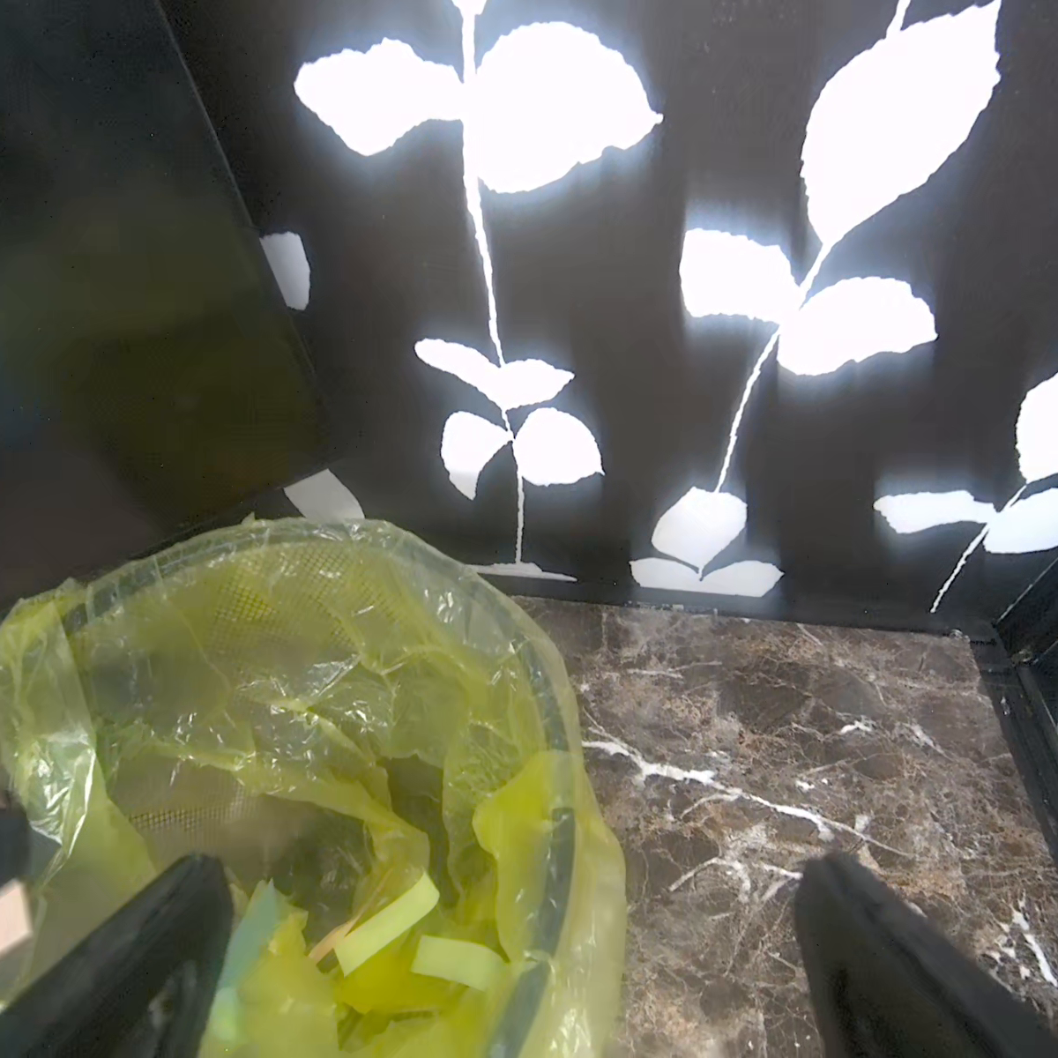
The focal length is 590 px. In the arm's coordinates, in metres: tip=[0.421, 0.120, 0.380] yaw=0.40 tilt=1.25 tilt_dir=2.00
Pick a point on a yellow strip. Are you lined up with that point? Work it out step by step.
Yellow strip: at (375, 935)
Going straight down, the gripper lands at: (533, 1004)
Offset right in the image ≈ -0.103 m
Offset up in the image ≈ 0.066 m
Image right, in the arm's axes = (cos(yaw), sin(yaw)) = (cos(0.40), sin(0.40)) = (0.921, 0.389)
Image up, in the arm's axes = (-sin(yaw), cos(yaw)) = (-0.389, 0.921)
Move = offset right * image right + offset up * image up = -0.103 * (0.921, 0.389) + 0.066 * (-0.389, 0.921) = (-0.121, 0.021) m
Goal = tip + move = (0.421, 0.120) + (-0.121, 0.021) = (0.300, 0.141) m
Distance to move = sqrt((-0.121)^2 + 0.021^2) = 0.123 m
Lined up (within 0.02 m)? 0.123 >= 0.02, so no
